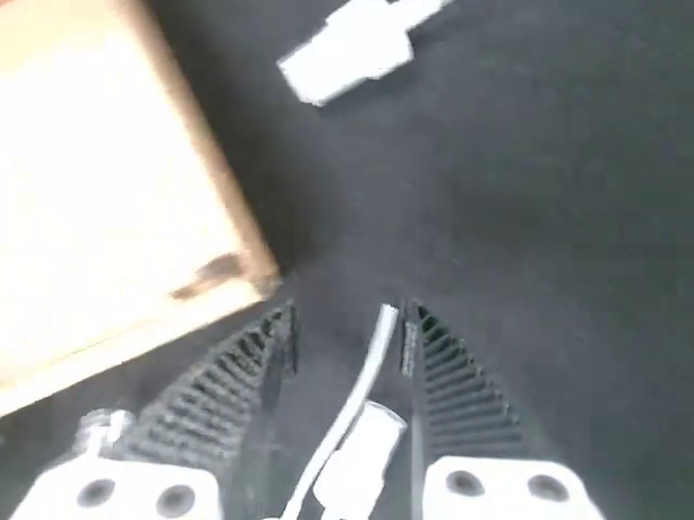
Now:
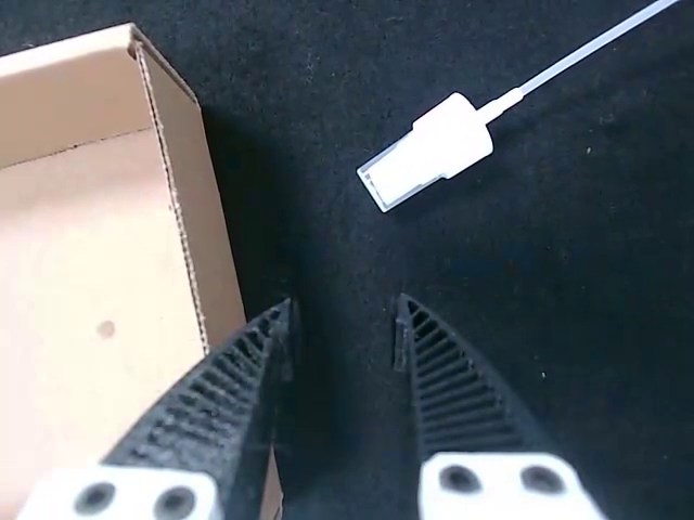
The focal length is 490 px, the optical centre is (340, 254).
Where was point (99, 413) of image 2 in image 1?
[56, 279]
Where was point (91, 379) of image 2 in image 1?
[47, 251]
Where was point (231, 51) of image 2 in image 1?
out of view
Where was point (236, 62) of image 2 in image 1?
out of view
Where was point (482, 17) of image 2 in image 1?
out of view
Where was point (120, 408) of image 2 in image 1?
[75, 276]
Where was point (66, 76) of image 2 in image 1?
out of view
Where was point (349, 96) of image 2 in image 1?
out of view
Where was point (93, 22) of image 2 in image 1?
out of view
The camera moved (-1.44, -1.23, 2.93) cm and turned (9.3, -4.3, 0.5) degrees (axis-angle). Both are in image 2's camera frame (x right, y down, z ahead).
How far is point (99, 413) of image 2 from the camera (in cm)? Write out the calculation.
Match in image 1: (56, 279)
Lens distortion: small
Without the rotation = (56, 279) rotated by (-9.3, 4.3, -0.5) degrees = (98, 360)
Shift in y = 360 - 413 = -53 px
Pixels from centre = 360 - 254 = 106 px
Depth = (focal length * move down - pixels from centre * move ahead) / shift = (490 * (-1.23) - 106 * 2.93) / (-53) = (-602.7 - 310.58) / (-53) = -913.28 / (-53) = 17.2 cm
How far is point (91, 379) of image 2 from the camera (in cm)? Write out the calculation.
Match in image 1: (47, 251)
Lens distortion: small
Without the rotation = (47, 251) rotated by (-9.3, 4.3, -0.5) degrees = (92, 332)
Shift in y = 332 - 379 = -47 px
Pixels from centre = 332 - 254 = 78 px
Depth = (focal length * move down - pixels from centre * move ahead) / shift = (490 * (-1.23) - 78 * 2.93) / (-47) = (-602.7 - 228.54) / (-47) = -831.24 / (-47) = 17.7 cm
